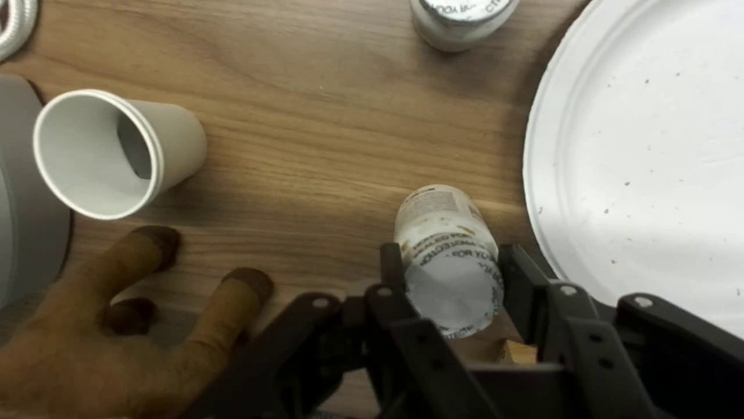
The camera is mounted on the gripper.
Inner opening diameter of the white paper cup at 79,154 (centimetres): 5.6 centimetres
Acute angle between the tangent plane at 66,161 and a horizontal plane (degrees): 73 deg
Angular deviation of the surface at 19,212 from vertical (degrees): 3 deg
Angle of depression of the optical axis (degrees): 73 deg
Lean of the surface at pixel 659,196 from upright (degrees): 90 deg
